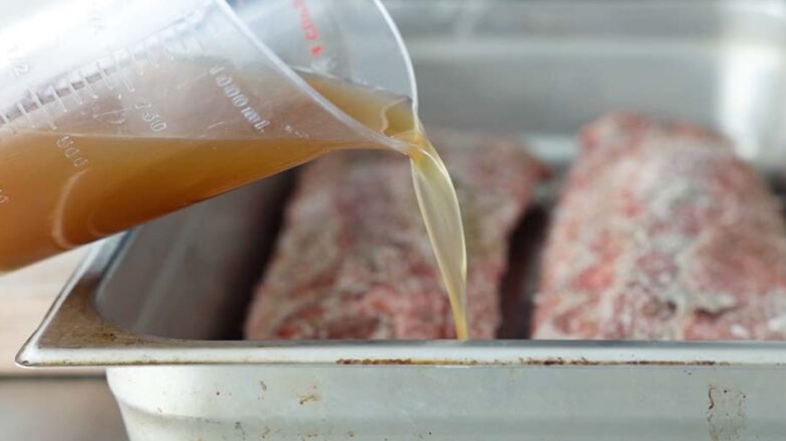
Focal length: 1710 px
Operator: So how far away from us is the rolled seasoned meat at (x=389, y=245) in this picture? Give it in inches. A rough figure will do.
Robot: 26 inches
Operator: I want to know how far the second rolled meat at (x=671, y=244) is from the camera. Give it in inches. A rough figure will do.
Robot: 25 inches
